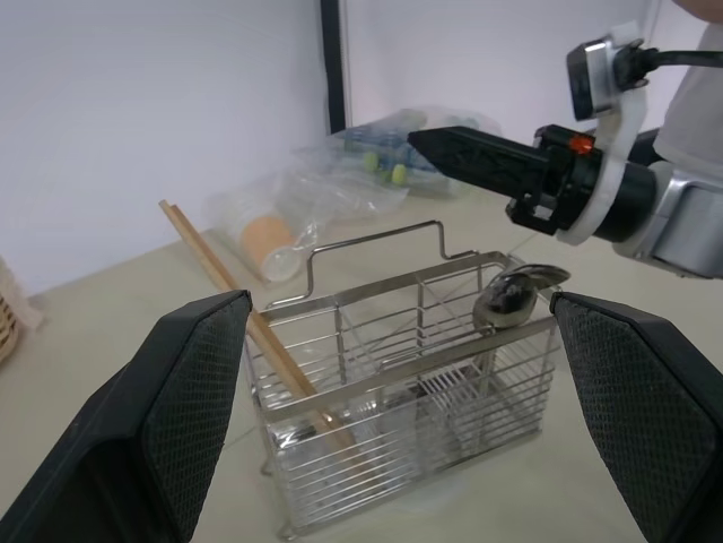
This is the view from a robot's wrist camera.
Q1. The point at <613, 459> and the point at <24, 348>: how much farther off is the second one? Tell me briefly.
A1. Close to 39.9cm.

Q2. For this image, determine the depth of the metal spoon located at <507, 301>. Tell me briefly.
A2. Around 25.1cm.

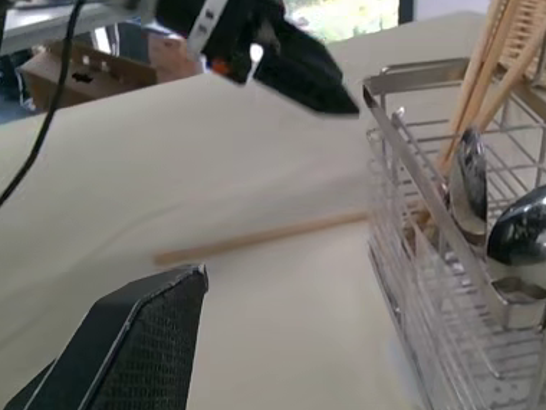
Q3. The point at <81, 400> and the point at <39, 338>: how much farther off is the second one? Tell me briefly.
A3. Close to 31.0cm.

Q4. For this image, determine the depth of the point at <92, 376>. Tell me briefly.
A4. Around 6.3cm.

